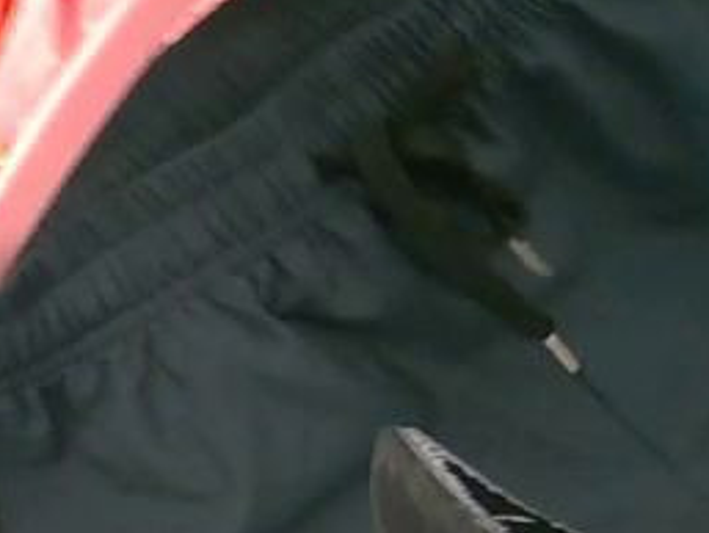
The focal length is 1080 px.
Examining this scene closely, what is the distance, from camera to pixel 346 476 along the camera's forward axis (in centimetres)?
32.6

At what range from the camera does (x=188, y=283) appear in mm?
296

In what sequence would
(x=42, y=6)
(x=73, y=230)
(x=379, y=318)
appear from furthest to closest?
(x=42, y=6) → (x=379, y=318) → (x=73, y=230)

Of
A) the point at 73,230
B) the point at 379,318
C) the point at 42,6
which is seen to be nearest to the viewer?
the point at 73,230

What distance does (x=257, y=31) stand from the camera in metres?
0.30

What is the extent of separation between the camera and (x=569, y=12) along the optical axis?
12.52 inches

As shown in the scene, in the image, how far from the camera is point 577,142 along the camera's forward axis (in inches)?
13.30

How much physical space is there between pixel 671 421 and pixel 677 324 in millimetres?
35

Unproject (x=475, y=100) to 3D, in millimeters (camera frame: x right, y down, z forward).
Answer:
(33, -46, 317)

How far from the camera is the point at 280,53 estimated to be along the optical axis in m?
0.30

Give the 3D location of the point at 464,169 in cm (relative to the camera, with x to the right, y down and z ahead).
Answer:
(3.0, -2.7, 32.1)

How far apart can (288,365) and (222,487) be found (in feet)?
0.13

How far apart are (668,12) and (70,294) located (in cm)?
18.5

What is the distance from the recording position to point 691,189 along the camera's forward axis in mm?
357

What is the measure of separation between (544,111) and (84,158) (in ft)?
0.44

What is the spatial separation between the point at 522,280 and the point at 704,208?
6.6cm

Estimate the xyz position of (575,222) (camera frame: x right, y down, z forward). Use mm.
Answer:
(66, -13, 351)

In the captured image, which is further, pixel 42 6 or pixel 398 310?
pixel 42 6

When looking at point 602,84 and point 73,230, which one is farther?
point 602,84

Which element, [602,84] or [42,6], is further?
[42,6]

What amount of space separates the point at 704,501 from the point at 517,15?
0.20m

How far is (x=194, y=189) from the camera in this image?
0.29 m

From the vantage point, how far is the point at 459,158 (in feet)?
1.04
